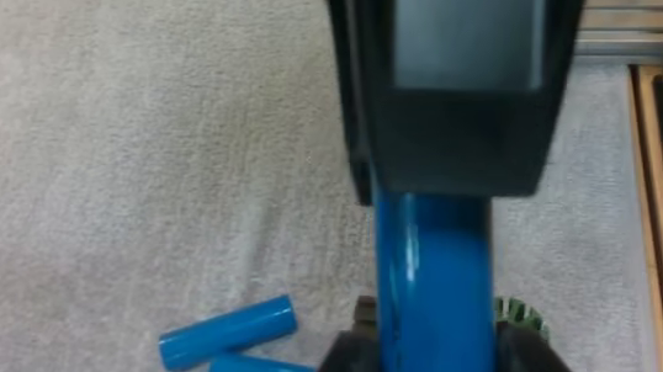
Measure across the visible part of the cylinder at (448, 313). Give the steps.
Actual span ≈ 1.5 cm
Edge pixels: (378, 315), (492, 312)
Span in the image = √((492 - 378)² + (315 - 312)²) = 114 px
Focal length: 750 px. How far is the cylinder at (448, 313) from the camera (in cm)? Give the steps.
Distance = focal length × actual span / span in the image = 750 × 1.5 / 114 = 9.9 cm
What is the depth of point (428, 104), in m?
0.088
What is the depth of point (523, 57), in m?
0.085
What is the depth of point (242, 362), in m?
0.356
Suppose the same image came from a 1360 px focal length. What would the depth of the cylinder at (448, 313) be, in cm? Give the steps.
Distance = focal length × actual span / span in the image = 1360 × 1.5 / 114 = 17.9 cm
